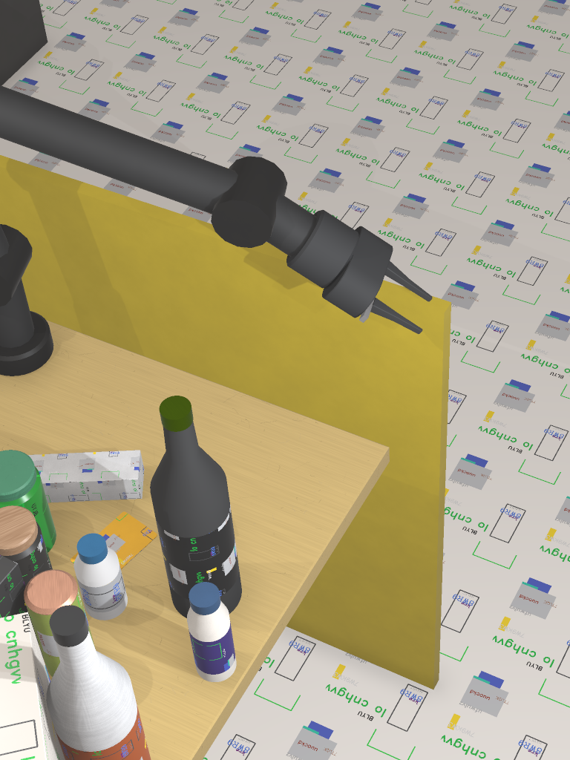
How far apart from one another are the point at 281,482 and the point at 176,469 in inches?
11.71

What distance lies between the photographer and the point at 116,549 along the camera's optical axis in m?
1.654

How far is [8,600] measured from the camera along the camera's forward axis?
4.789 ft

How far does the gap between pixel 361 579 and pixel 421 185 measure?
3.876 feet

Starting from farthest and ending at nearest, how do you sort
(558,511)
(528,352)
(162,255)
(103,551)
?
(528,352) > (558,511) > (162,255) > (103,551)

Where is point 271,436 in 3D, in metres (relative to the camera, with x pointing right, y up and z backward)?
(-0.016, -0.066, -1.753)

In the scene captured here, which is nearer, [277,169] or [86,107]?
[277,169]

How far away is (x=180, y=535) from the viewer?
1.473 meters

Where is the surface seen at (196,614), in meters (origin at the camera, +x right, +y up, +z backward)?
(-0.087, -0.228, -1.460)

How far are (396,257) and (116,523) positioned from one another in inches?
56.72

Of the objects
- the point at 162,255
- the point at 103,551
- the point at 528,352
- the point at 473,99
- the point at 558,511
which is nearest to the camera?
the point at 103,551

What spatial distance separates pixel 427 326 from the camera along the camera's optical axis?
1.750 meters

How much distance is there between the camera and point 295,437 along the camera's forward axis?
1750 mm

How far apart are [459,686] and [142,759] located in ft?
3.419

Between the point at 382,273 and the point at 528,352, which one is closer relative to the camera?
the point at 382,273

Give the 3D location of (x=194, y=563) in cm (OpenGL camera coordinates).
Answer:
(-9.1, -18.5, -150.6)

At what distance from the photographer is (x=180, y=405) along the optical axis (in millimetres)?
1389

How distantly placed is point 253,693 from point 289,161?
130.2 cm

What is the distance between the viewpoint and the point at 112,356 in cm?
185.6

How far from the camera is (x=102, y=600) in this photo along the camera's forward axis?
5.137 ft

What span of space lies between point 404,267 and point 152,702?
160.0cm

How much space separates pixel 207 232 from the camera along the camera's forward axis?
183.8 cm
